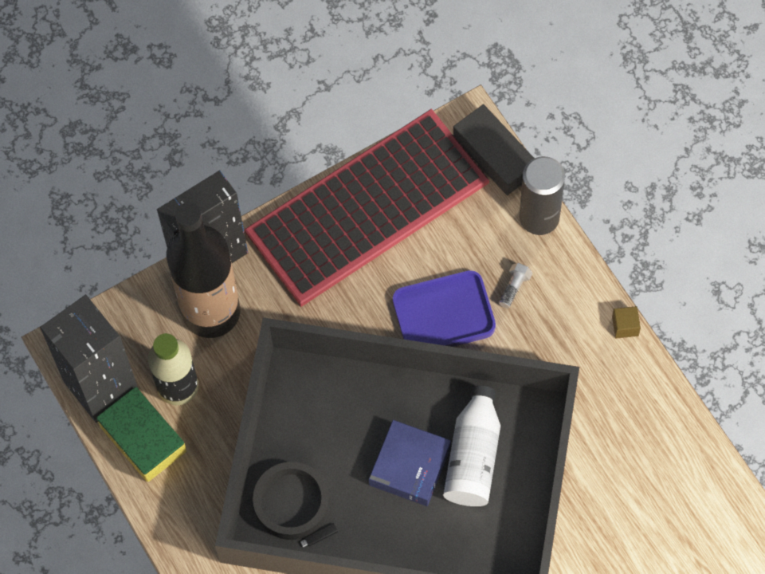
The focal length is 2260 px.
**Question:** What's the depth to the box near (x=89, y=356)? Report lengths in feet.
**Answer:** 8.8

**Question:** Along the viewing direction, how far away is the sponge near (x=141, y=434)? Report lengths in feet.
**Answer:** 9.2

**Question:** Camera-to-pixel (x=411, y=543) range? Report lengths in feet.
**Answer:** 9.2

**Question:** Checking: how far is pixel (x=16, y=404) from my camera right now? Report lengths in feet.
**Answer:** 12.4

